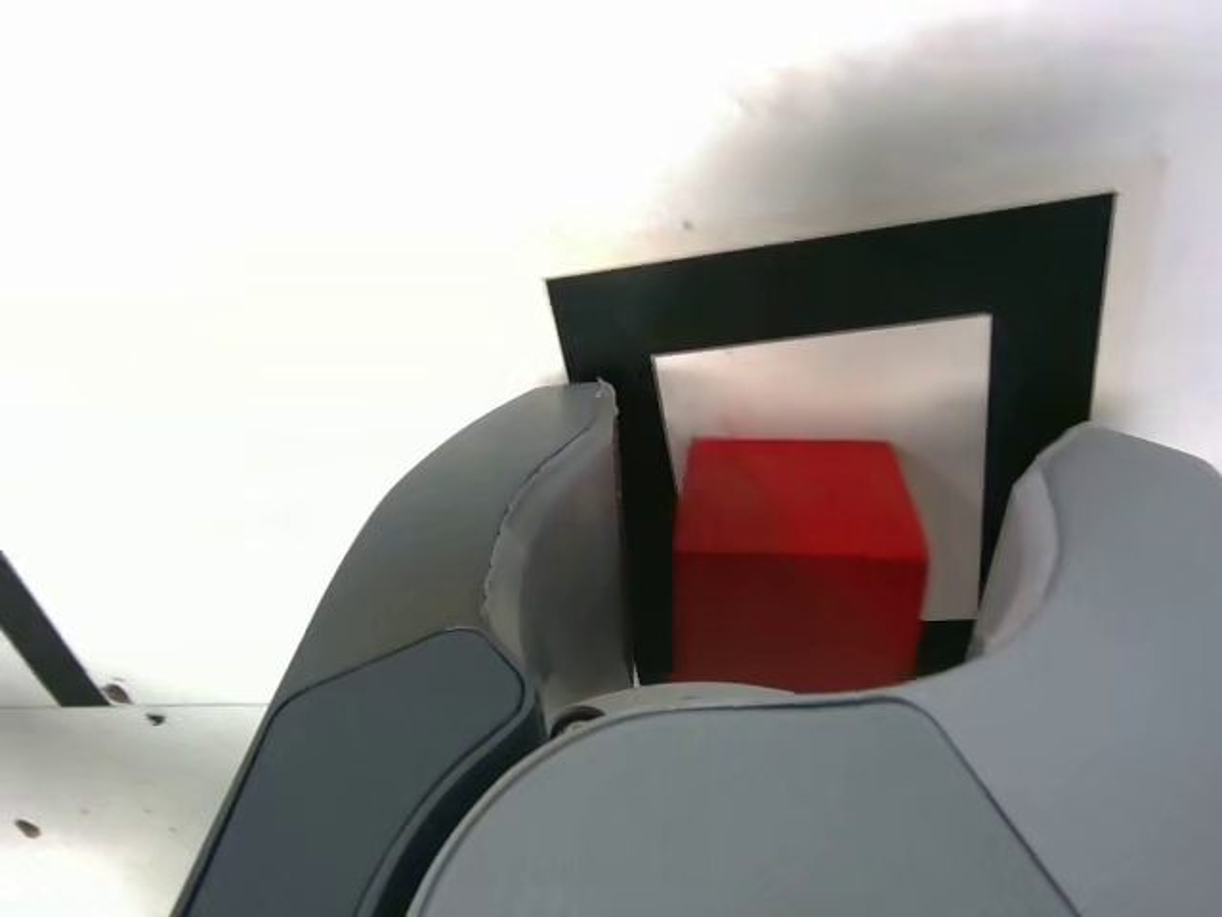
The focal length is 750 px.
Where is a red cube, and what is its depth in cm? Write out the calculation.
Position in the image: (799, 539)
Edge pixels: (674, 565), (927, 565)
Span in the image = 927 - 674 = 253 px
Real span ~ 4.0 cm
Depth = focal length * real span / span in the image = 750 * 4.0 / 253 = 11.9 cm
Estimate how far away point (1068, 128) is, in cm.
11.7
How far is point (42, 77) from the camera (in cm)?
13.9
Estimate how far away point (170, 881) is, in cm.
27.8
